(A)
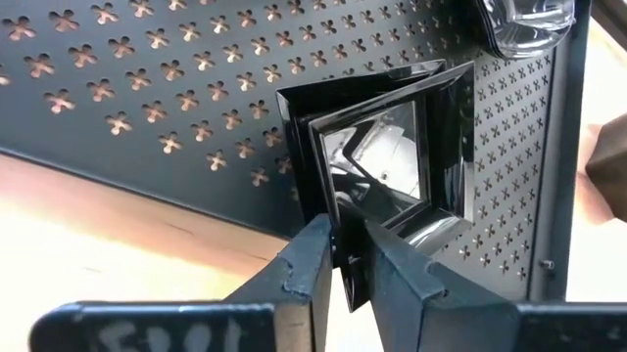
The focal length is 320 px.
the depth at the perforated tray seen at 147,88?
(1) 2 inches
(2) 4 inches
2
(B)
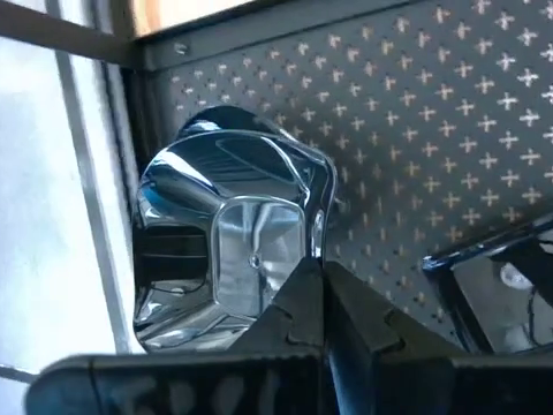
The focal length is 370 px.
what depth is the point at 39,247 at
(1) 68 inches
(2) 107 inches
1
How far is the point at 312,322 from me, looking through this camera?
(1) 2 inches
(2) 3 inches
2
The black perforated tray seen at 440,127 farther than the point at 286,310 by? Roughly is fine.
4 inches
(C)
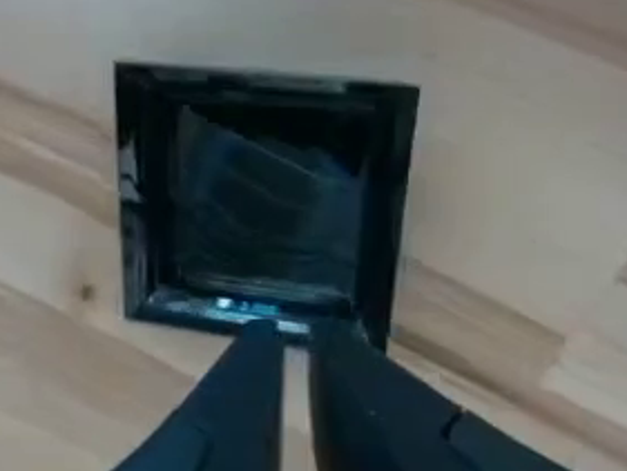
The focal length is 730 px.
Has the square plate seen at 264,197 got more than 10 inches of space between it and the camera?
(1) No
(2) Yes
1
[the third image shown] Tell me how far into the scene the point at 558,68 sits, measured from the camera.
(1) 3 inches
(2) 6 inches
2
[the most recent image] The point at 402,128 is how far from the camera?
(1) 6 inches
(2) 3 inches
1
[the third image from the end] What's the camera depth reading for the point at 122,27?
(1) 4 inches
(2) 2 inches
1
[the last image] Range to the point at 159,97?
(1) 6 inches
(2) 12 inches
1
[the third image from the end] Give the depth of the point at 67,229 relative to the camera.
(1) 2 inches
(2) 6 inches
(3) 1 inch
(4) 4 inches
4
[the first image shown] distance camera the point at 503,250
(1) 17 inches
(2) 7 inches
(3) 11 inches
2
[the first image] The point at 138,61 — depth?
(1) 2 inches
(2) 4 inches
2
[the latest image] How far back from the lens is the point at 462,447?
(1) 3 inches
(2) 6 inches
1
